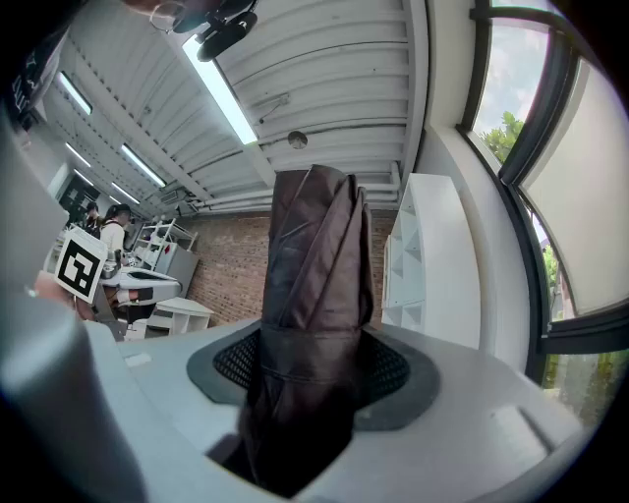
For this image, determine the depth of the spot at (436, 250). about 48.1 cm
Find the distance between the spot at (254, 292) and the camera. about 181.3 cm
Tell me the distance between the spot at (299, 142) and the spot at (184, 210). about 342.7 cm
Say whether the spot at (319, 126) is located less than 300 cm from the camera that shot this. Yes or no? yes
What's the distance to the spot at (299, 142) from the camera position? about 117.3 cm
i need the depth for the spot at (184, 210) about 286.7 cm
